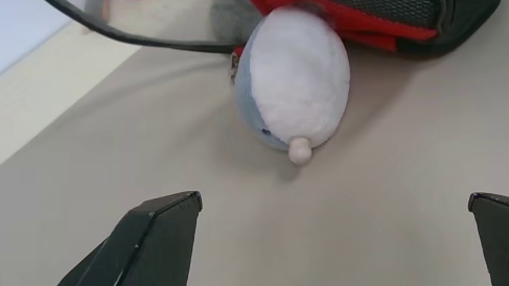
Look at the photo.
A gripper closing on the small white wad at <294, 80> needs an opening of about 6.9 cm.
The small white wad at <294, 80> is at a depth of 22.2 cm.
